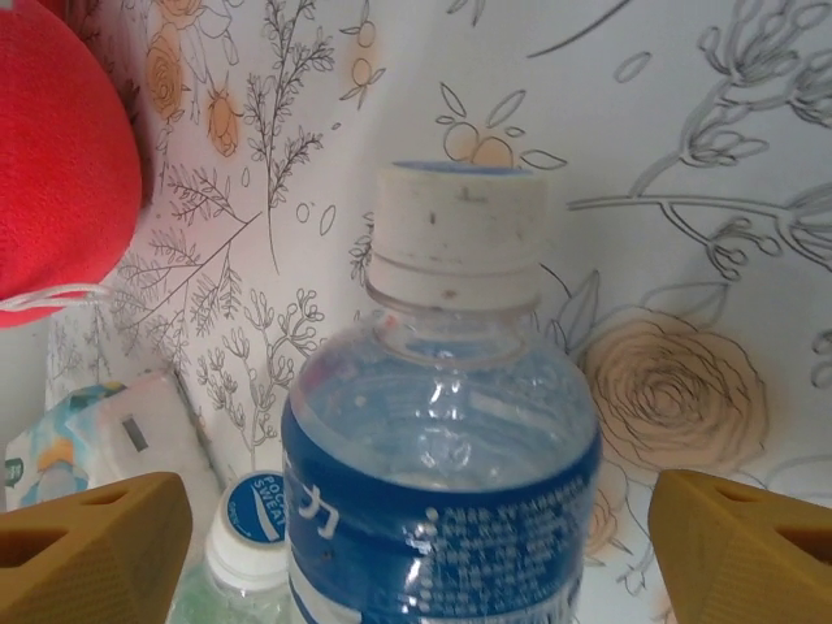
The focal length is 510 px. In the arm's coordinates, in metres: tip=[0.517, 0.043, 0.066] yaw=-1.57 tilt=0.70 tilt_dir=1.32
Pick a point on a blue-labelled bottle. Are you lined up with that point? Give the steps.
Blue-labelled bottle: pixel (443, 455)
Spot straight below the gripper: (420, 497)
Gap right in the picture ~ 0.010 m
Gap up in the picture ~ 0.016 m
Picture right, in the arm's axes = (cos(yaw), sin(yaw)) = (cos(-1.57), sin(-1.57)) = (0.001, -1.000)
Picture up, in the arm's axes = (-sin(yaw), cos(yaw)) = (1.000, 0.001)
Move = gap right * picture right + gap up * picture up = 0.010 * (0.001, -1.000) + 0.016 * (1.000, 0.001) = (0.016, -0.010) m
Goal = tip + move = (0.517, 0.043) + (0.016, -0.010) = (0.533, 0.033) m
Length of the move = sqrt(0.016**2 + (-0.010)**2) = 0.019 m
Lined up (within 0.02 m)? 0.019 < 0.02, so yes
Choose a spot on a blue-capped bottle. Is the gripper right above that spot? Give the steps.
Blue-capped bottle: pixel (254, 520)
Spot straight below the gripper: (420, 497)
Gap right in the picture ~ -0.071 m
Gap up in the picture ~ -0.046 m
Picture right, in the arm's axes = (cos(yaw), sin(yaw)) = (cos(-1.57), sin(-1.57)) = (0.001, -1.000)
Picture up, in the arm's axes = (-sin(yaw), cos(yaw)) = (1.000, 0.001)
Move = gap right * picture right + gap up * picture up = -0.071 * (0.001, -1.000) + (-0.046) * (1.000, 0.001) = (-0.046, 0.071) m
Goal = tip + move = (0.517, 0.043) + (-0.046, 0.071) = (0.471, 0.114) m
Length of the move = sqrt((-0.046)**2 + 0.071**2) = 0.085 m
Lined up (within 0.02 m)? 0.085 >= 0.02, so no
